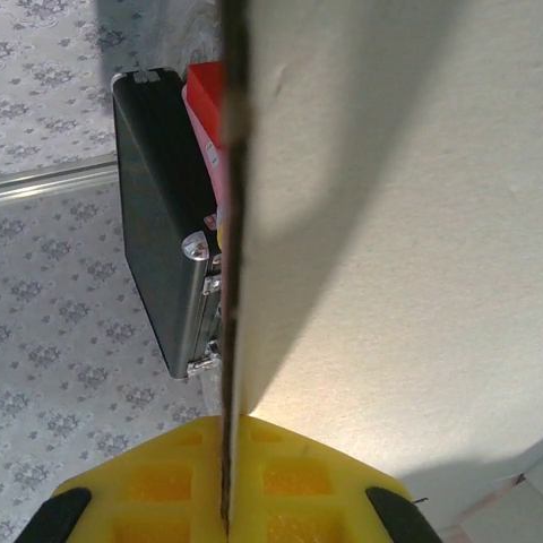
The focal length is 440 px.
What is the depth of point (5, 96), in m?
0.568
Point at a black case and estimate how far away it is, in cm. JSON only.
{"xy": [167, 197], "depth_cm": 32.9}
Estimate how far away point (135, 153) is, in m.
0.378
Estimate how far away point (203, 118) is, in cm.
31.4
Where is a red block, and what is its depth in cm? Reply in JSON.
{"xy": [205, 78], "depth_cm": 30.6}
